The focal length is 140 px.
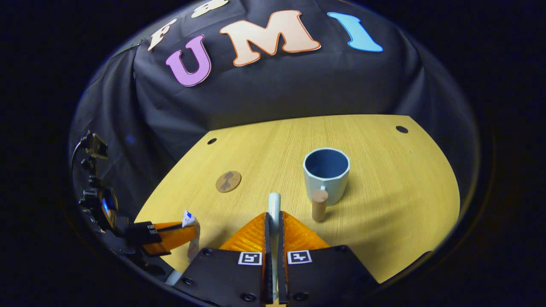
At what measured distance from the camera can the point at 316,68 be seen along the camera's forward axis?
1.353 feet

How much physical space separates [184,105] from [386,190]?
865 millimetres

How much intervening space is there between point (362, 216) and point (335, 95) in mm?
515

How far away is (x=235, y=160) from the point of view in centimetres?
44.8

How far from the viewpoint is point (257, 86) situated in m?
0.509

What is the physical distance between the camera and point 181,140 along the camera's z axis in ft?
2.302

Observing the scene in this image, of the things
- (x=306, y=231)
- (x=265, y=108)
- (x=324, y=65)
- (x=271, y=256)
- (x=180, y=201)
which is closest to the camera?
(x=271, y=256)

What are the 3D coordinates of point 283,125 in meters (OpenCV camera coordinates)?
(0.040, -0.155, 0.576)

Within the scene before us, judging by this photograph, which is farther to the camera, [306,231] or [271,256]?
[306,231]

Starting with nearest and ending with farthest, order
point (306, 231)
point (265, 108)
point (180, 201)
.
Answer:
1. point (306, 231)
2. point (180, 201)
3. point (265, 108)

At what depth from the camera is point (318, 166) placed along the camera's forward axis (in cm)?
24.6

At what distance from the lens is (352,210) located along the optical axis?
211 mm

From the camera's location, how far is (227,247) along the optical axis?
0.071 m

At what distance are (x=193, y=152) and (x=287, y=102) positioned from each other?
510 millimetres

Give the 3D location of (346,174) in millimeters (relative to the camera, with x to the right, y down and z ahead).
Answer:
(106, 29, 180)

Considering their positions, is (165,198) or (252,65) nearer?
(165,198)

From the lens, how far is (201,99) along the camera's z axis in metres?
0.538

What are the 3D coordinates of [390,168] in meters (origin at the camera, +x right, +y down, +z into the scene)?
(0.294, 0.033, 0.251)

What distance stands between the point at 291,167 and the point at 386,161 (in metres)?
0.266

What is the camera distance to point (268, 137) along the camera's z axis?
52.5cm

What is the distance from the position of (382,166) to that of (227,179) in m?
0.429

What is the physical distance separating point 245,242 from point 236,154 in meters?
0.420

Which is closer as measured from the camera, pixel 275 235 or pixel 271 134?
pixel 275 235
